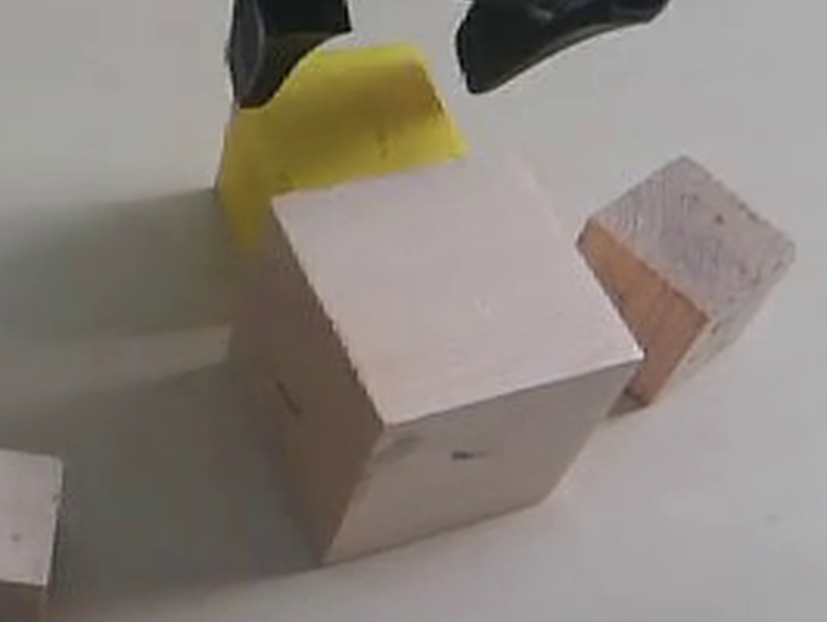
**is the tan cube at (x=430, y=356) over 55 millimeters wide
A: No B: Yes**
B

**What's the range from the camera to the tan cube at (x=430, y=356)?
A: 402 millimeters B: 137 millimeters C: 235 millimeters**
A

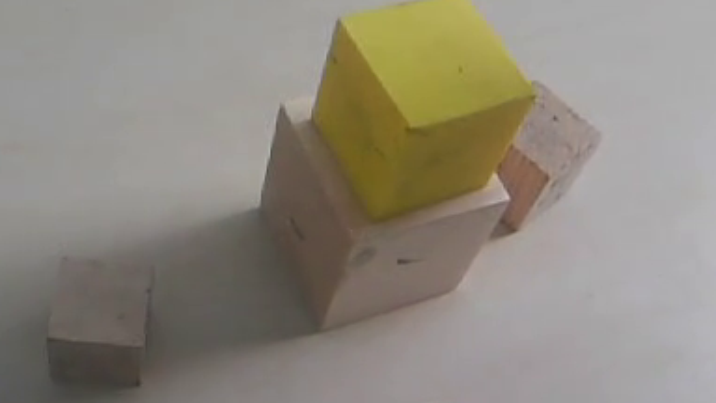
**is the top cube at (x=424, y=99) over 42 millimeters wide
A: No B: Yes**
B

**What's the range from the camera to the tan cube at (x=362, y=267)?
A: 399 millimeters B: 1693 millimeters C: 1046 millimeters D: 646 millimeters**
A

